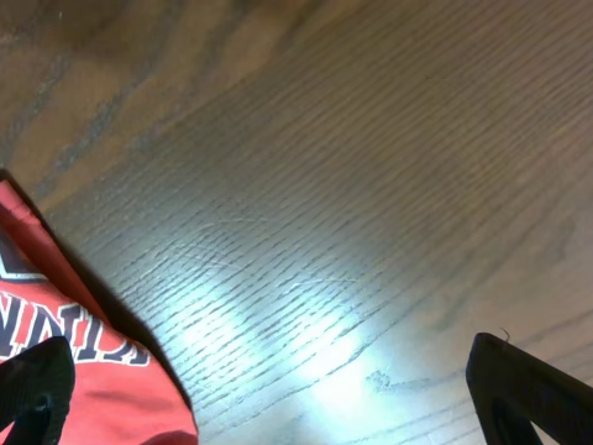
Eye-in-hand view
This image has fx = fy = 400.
<question>Judging from the image, how far is the surface at column 31, row 168 from the surface at column 384, row 190? Answer in centimetres. A rough figure will do. Tell me briefly.</question>
<answer>Roughly 17cm.</answer>
<question>Judging from the image, how far is the surface at column 518, row 317 from the surface at column 550, row 209? Answer in centimetres. A rough figure will do. Tell me briefly.</question>
<answer>Roughly 7cm.</answer>
<question>Judging from the image, how far is the surface at column 486, row 95 from the surface at column 221, row 59? Answer in centimetres. A rough figure will do. Tell me briefly.</question>
<answer>Roughly 13cm.</answer>
<question>What's the distance from my viewpoint to the surface at column 221, row 59? Answer in centimetres. A rough figure will do. Tell me briefly.</question>
<answer>The depth is 17cm.</answer>
<question>What's the depth to the surface at column 518, row 317? Answer in centimetres. A rough figure will do. Tell me briefly.</question>
<answer>25cm from the camera.</answer>
<question>Find the depth of the surface at column 550, row 209. Answer in centimetres. A rough figure will do. Tell me briefly.</question>
<answer>I'd estimate 23cm.</answer>
